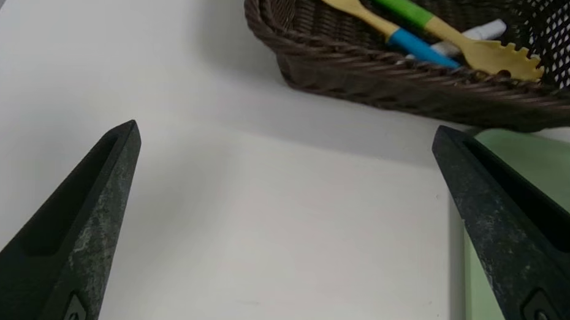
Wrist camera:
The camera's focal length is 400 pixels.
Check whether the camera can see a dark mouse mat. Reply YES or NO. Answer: NO
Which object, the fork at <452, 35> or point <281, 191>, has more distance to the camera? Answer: fork at <452, 35>
